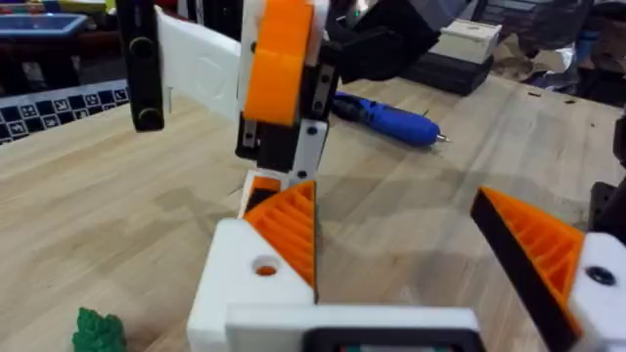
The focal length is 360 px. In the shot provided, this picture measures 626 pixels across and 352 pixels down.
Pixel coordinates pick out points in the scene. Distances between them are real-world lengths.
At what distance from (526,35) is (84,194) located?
1.414 metres

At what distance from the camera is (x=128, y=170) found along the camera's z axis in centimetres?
47.0

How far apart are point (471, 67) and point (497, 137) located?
0.204 meters

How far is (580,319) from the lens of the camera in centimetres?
13.2

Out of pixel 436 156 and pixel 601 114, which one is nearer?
pixel 436 156

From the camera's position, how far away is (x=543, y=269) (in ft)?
0.499

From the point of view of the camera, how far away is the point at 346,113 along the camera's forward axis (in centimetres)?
62.3

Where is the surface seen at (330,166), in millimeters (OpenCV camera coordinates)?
(28, -18, 510)

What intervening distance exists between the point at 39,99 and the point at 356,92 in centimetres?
122.6

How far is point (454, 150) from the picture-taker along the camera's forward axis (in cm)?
57.3

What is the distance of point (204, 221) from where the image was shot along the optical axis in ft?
1.324

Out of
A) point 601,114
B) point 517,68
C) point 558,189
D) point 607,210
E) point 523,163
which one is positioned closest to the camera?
point 607,210

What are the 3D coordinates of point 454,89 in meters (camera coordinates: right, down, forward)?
(0.307, -0.192, 0.761)

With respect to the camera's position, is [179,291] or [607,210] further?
[607,210]

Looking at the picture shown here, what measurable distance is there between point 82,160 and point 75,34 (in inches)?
39.95

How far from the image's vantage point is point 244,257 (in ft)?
0.442

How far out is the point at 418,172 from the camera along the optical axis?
51.4cm

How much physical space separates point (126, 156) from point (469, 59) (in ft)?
2.284

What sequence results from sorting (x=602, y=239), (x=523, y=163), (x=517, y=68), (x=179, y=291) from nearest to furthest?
(x=602, y=239), (x=179, y=291), (x=523, y=163), (x=517, y=68)

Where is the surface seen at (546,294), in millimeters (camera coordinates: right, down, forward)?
(94, 46, 142)

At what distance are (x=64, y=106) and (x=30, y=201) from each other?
45.88 inches

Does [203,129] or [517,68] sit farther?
[517,68]

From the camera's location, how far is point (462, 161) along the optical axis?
0.544m
